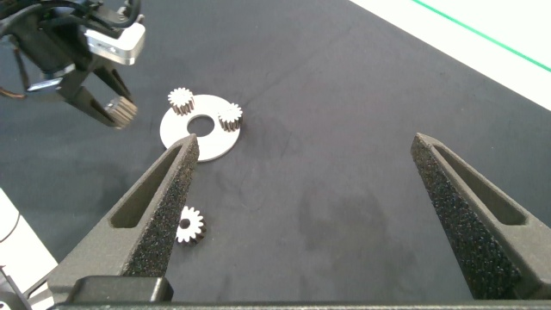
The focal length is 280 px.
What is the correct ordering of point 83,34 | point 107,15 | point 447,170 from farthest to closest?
point 83,34 → point 107,15 → point 447,170

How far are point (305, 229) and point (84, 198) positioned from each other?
1.134ft

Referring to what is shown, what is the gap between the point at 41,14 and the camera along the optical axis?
0.261m

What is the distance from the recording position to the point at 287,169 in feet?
1.556

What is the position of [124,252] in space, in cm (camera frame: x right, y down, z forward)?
(-3.9, 2.4, 6.9)

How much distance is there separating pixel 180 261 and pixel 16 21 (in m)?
0.322

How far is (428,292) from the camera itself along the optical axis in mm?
393

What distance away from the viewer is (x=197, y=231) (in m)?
0.396

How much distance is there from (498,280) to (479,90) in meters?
0.651

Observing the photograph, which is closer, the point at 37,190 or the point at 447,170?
the point at 447,170

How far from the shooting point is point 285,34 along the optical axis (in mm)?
639

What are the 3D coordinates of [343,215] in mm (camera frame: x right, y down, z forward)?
(102, 95, 441)

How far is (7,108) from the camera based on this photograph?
503 mm

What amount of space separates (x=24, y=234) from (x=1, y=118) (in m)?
0.237

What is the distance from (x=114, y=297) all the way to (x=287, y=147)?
439 millimetres

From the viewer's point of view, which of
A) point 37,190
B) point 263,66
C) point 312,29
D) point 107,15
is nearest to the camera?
point 107,15

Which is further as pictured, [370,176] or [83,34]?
[370,176]

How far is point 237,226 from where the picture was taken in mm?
423

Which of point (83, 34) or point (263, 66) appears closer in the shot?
point (83, 34)

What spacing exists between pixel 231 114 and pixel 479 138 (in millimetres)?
466

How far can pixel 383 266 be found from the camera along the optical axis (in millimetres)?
407

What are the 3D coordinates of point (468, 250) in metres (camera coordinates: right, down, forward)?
(0.058, 0.029, 0.085)

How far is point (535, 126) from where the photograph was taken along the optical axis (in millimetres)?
545
